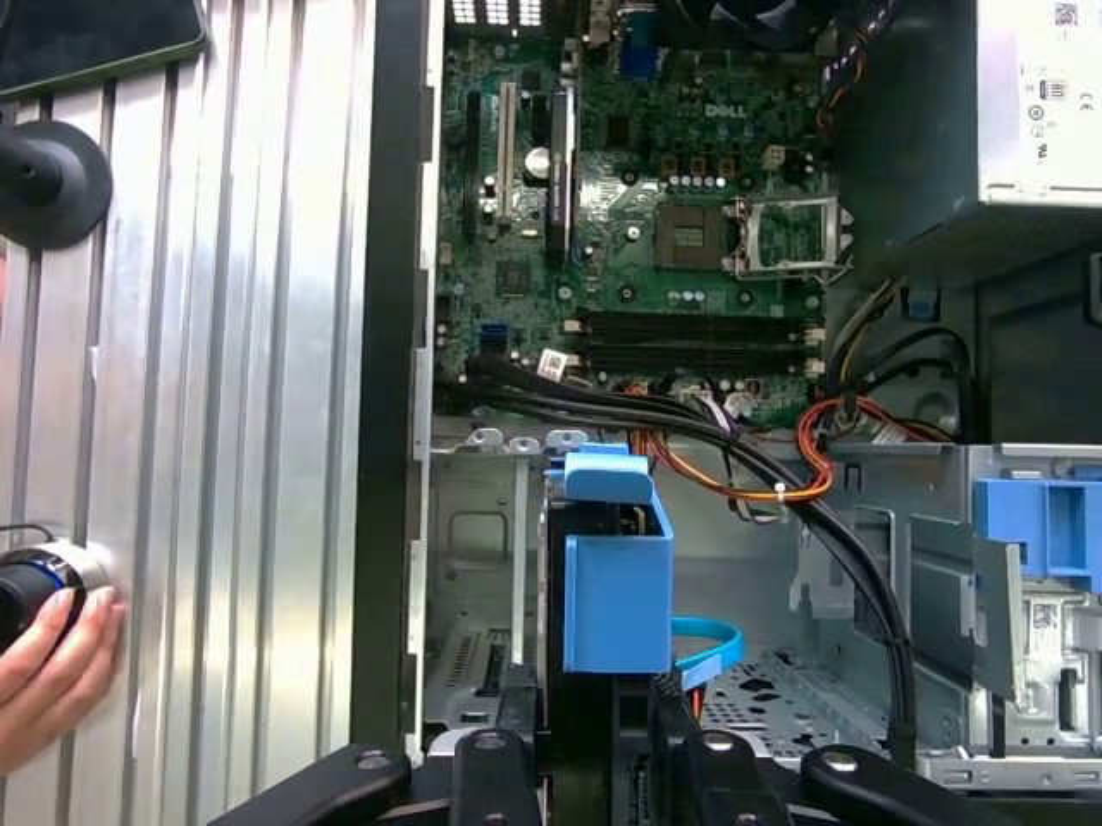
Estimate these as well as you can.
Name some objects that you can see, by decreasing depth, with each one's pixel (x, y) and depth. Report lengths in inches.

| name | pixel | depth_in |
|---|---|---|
| black cable bundle | [959, 365] | 16.9 |
| green motherboard | [643, 286] | 16.9 |
| black round stand | [55, 186] | 16.6 |
| black cable bundle | [495, 382] | 14.5 |
| blue plastic bracket | [1058, 523] | 10.9 |
| blue cable | [696, 670] | 10.7 |
| blue plastic bracket | [619, 597] | 5.0 |

